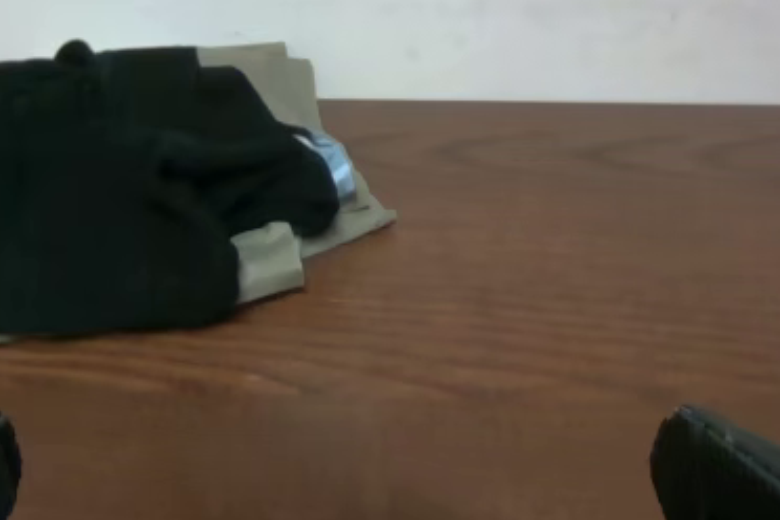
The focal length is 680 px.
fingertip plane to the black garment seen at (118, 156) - 10.3 in
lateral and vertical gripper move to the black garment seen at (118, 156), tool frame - left 4.6 in, then down 2.5 in
